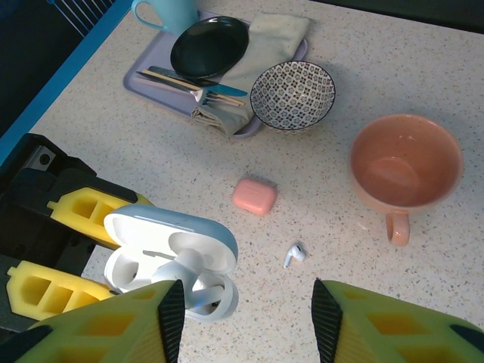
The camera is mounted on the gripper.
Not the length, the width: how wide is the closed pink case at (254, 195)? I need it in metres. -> My estimate is 0.06 metres.
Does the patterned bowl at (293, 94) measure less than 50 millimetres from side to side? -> no
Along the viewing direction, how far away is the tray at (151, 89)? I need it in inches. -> Roughly 22 inches.
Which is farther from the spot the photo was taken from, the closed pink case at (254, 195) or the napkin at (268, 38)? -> It's the napkin.
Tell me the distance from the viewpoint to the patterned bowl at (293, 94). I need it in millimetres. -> Close to 462 millimetres.
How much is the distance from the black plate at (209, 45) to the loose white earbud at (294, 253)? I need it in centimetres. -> Somewhere around 40 centimetres.
